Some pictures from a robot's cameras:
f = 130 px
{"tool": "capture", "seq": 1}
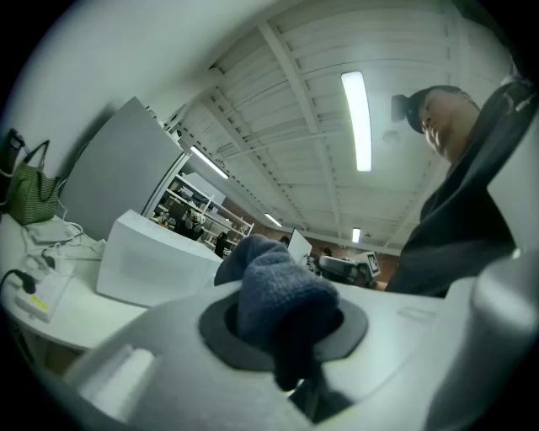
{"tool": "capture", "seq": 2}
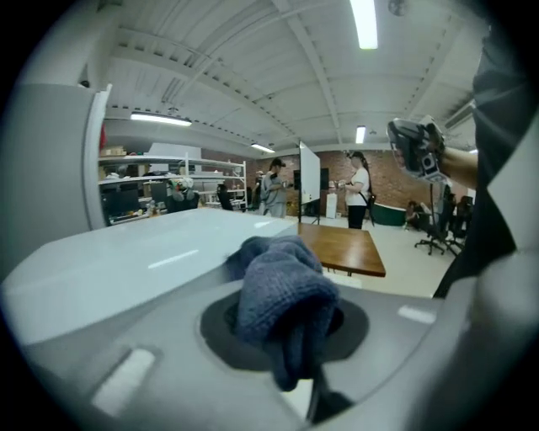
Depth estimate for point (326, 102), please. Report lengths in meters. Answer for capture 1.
Looks like 1.13 m.

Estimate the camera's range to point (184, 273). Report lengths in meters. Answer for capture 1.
It's roughly 0.36 m from the lens.

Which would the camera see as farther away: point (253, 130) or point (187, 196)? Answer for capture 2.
Point (253, 130) is further.

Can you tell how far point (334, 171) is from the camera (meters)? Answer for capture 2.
Somewhere near 3.97 m.

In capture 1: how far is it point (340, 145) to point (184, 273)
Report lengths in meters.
Straight line: 2.14 m.

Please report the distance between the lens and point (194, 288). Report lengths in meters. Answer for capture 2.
Maybe 0.07 m.

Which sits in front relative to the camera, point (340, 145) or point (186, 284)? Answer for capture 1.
Point (186, 284) is nearer the lens.

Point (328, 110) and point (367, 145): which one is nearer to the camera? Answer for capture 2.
Looks like point (328, 110).

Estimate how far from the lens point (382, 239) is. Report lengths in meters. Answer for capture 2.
The depth is 2.12 m.

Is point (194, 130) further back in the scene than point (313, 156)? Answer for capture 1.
yes

